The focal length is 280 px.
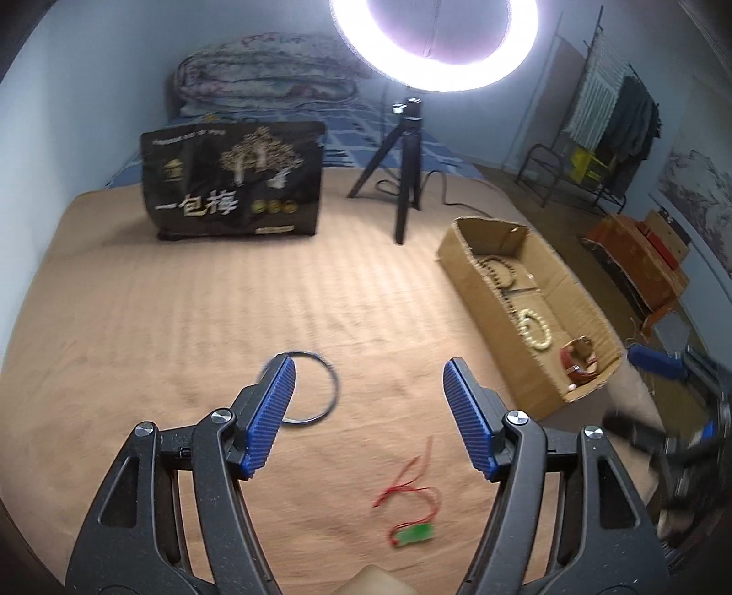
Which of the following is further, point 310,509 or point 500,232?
point 500,232

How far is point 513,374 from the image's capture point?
0.25 m

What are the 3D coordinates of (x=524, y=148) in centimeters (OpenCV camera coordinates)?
(126.9, -112.6, 180.5)

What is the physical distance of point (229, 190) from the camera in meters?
0.29

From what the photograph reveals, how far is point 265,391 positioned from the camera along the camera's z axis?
3.43 inches

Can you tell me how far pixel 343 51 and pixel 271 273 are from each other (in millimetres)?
927

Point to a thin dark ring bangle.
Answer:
(316, 389)

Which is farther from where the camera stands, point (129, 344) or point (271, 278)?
point (271, 278)

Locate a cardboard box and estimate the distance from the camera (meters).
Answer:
(467, 270), 0.300 meters

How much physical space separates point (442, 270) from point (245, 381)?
275mm

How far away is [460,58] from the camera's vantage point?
25.1cm

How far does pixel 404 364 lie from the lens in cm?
25.8

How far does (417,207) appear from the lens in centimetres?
47.2

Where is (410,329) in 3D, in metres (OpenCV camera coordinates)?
(0.045, 0.042, 0.289)

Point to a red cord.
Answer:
(414, 533)

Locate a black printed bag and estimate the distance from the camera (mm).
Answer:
(234, 183), 291 mm

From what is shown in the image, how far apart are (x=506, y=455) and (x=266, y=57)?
111.9cm

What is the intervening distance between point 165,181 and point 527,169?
2452 mm

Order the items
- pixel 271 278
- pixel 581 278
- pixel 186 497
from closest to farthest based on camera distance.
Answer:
pixel 186 497
pixel 271 278
pixel 581 278

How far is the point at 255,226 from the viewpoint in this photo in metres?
0.33

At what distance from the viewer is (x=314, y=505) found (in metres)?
0.16

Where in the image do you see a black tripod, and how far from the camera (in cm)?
[408,151], 34.3 cm
